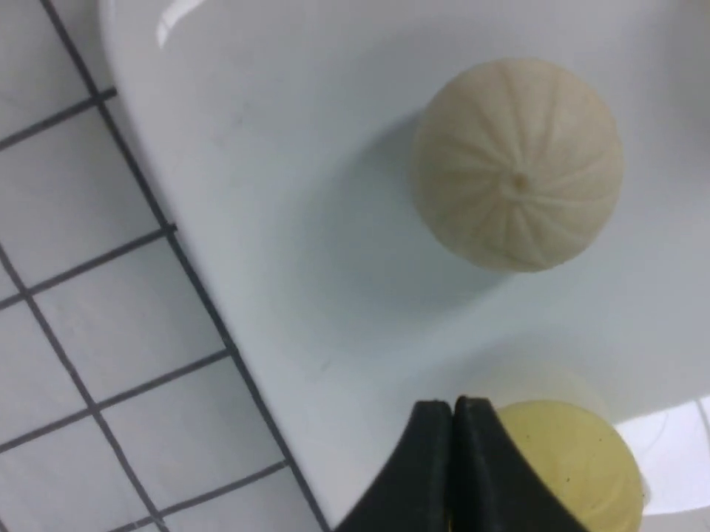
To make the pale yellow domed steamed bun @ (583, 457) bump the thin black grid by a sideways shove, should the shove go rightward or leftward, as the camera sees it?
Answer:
leftward
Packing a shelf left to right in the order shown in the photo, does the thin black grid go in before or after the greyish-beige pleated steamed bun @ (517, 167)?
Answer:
before
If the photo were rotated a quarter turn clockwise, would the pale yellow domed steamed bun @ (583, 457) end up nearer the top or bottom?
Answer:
bottom
